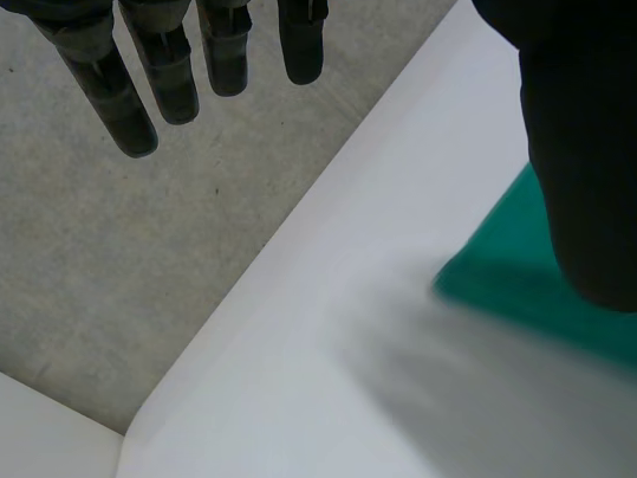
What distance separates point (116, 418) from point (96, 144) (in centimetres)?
37.8

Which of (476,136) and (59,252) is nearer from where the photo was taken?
(476,136)

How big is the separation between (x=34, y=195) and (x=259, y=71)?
1.074 feet

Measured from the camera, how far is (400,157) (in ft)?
1.473

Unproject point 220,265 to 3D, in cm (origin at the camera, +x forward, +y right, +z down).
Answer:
(65.4, -13.8, 3.8)

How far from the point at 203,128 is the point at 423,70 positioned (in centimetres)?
29.2

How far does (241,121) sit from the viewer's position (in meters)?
0.632

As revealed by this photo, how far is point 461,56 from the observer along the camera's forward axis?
0.498m

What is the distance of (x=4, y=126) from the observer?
1.825 feet

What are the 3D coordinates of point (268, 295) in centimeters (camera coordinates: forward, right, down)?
(50.7, -5.4, 6.2)

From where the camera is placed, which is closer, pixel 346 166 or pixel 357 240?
pixel 357 240

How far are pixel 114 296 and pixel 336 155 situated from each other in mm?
363

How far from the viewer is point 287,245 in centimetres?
56.9

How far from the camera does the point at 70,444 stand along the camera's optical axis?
553 millimetres

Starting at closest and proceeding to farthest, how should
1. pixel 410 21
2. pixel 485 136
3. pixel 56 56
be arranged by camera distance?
1. pixel 485 136
2. pixel 56 56
3. pixel 410 21

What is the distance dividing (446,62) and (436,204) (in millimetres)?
269

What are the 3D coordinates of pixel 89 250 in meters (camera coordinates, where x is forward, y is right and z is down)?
(0.604, -0.300, 0.015)

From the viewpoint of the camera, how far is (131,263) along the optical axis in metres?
0.621

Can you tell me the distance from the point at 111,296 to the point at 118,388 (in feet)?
0.443

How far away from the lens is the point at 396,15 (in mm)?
668

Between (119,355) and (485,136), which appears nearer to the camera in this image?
(485,136)

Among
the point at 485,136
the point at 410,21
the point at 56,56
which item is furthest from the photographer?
the point at 410,21

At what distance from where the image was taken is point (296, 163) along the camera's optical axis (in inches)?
26.04
